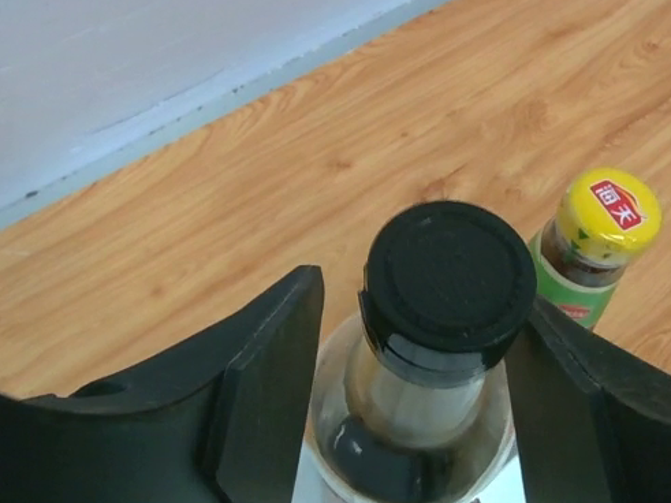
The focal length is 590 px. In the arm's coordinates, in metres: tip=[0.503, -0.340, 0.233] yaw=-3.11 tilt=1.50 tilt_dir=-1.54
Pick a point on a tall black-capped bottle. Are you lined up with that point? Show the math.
Tall black-capped bottle: pixel (412, 431)
Where the gripper would land, going straight down: (381, 475)
Gap right in the picture ≈ 0.002 m
Gap up in the picture ≈ -0.032 m (as if seen from straight overhead; perspective puts the point's pixel above the landing spot)
Picture right, in the arm's axes = (cos(yaw), sin(yaw)) = (cos(-3.11), sin(-3.11)) = (-1.000, -0.032)
Picture up, in the arm's axes = (-sin(yaw), cos(yaw)) = (0.032, -1.000)
Move = gap right × picture right + gap up × picture up = 0.002 × (-1.000, -0.032) + (-0.032) × (0.032, -1.000) = (-0.003, 0.032) m
New position = tip + move = (0.503, -0.340) + (-0.003, 0.032) = (0.500, -0.308) m
Length of the move = √((-0.003)² + 0.032²) = 0.032 m
Lined up (within 0.02 m)? 0.032 ≥ 0.02, so no
